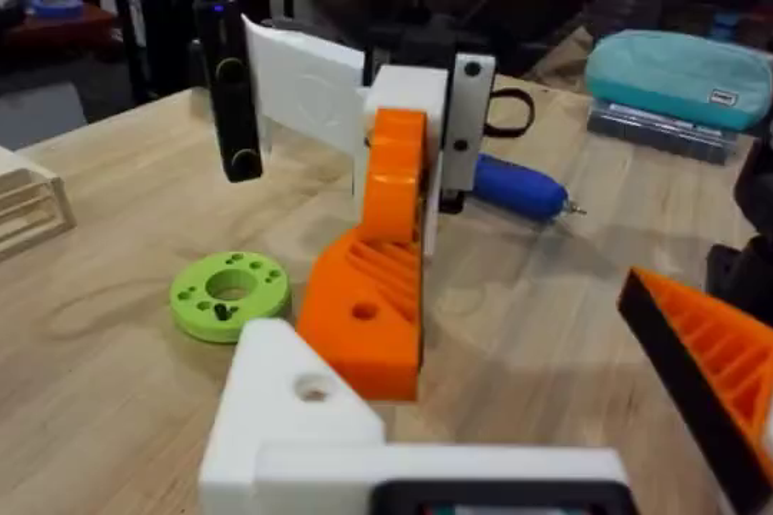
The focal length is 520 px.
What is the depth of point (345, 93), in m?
0.29
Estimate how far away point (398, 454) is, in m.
0.09
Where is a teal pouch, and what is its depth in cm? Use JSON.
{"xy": [680, 79], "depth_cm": 74.0}
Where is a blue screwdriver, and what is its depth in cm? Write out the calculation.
Position in the image: (516, 186)
Endpoints: (521, 216), (536, 171)
Apparent size = √((536 - 521)² + (216 - 171)²) = 47 px
True size ≈ 4.8 cm
Depth = focal length · true size / apparent size = 520 · 4.8 / 47 = 53.1 cm
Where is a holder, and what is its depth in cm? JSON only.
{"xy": [287, 415], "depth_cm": 10.3}
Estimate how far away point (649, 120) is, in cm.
74.3
